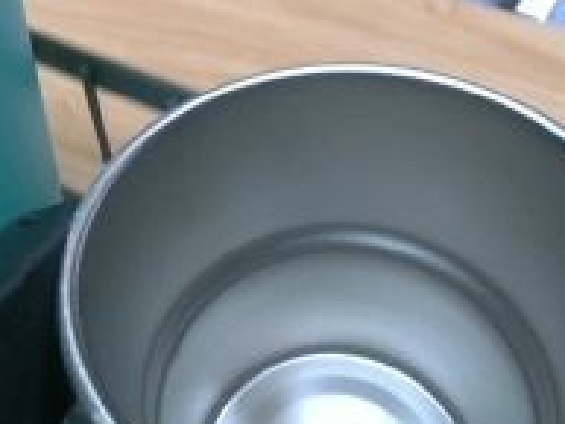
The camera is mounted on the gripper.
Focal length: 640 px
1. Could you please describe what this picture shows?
The picture shows a close view into an empty grey metal cup, with a light wooden surface behind it and a teal object and dark bars to the left.
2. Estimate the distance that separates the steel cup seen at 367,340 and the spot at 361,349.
around 0.1 inches
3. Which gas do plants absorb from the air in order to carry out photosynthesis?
Plants absorb carbon dioxide from the air for photosynthesis.
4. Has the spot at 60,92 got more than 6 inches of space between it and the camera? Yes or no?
yes
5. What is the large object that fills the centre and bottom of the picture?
It is a grey metal cup, seen from above with its interior visible.
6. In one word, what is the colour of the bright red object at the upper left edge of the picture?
Teal.
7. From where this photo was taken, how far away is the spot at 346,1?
around 14.5 inches
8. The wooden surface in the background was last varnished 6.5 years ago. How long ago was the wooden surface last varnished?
6.5 years ago.
